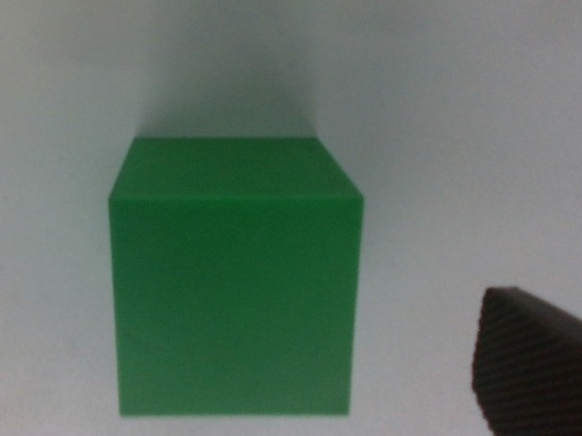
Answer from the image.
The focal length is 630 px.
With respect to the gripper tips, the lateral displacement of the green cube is 3 millimetres right.
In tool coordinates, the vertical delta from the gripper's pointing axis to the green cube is 6 millimetres up.
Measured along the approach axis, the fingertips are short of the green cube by 16 millimetres.
